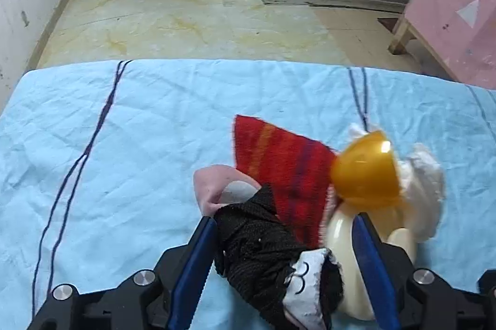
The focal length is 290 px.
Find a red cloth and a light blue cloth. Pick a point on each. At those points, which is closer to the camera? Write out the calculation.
Red cloth: at (295, 164), depth ≈ 16.1 cm
Light blue cloth: at (167, 126), depth ≈ 19.0 cm
Depths: 16.1 < 19.0
Closer: red cloth
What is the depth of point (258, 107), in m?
0.213
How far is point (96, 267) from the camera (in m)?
0.128
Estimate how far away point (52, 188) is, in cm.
14.5
